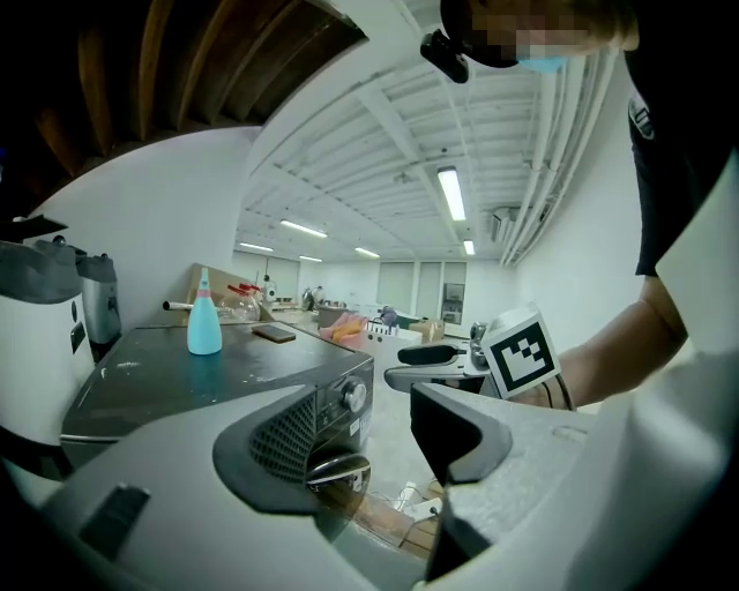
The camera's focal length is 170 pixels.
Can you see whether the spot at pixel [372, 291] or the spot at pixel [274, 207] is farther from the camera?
The spot at pixel [372, 291]
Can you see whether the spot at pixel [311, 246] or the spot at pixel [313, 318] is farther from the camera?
The spot at pixel [313, 318]
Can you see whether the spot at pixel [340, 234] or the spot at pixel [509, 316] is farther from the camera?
The spot at pixel [340, 234]
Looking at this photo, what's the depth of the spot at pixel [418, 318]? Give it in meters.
5.17 m
